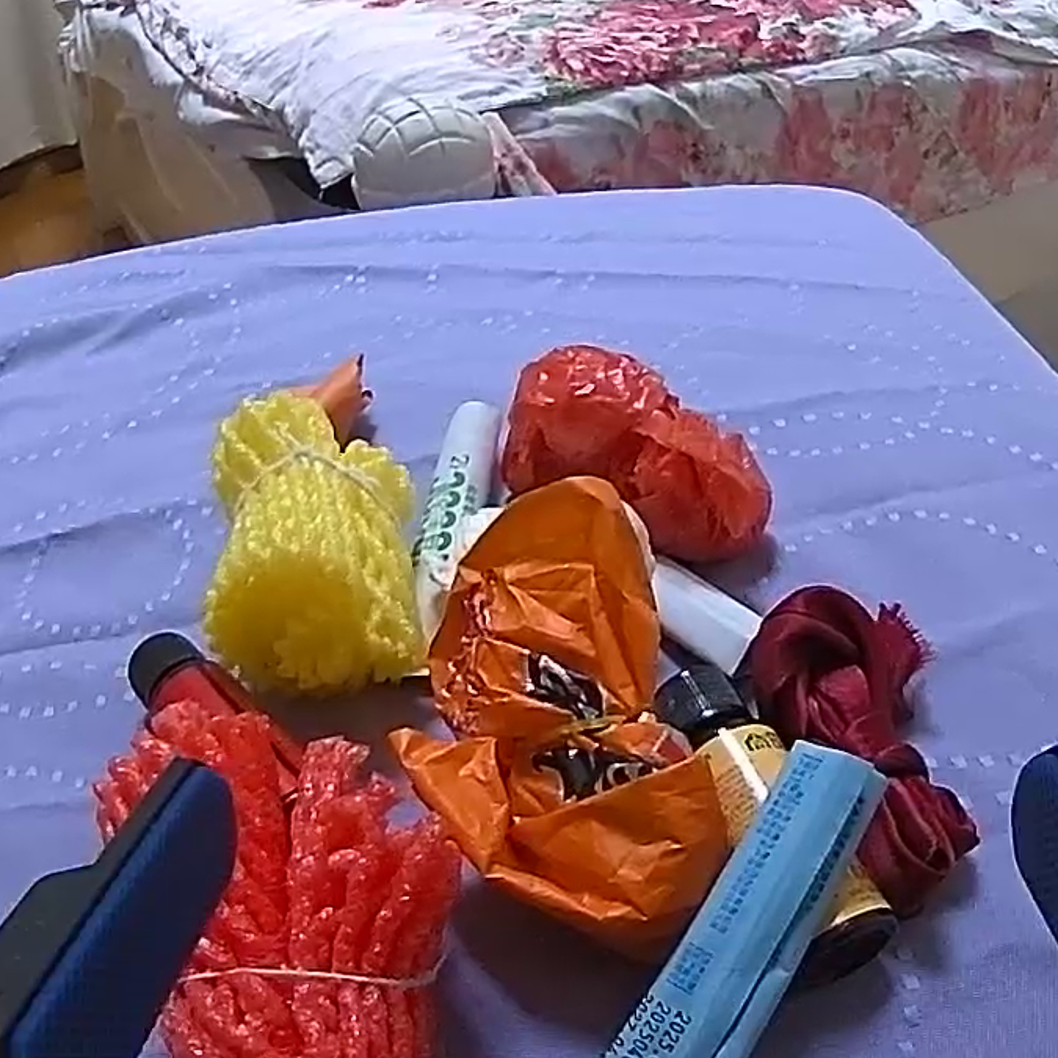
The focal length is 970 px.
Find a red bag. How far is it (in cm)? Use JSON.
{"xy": [602, 414], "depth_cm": 24.4}
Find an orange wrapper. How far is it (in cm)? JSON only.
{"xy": [549, 634], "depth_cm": 18.2}
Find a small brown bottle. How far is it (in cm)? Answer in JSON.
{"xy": [688, 696], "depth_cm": 20.2}
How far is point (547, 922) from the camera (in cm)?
17.7
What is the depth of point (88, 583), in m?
0.249
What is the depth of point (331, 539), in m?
0.200
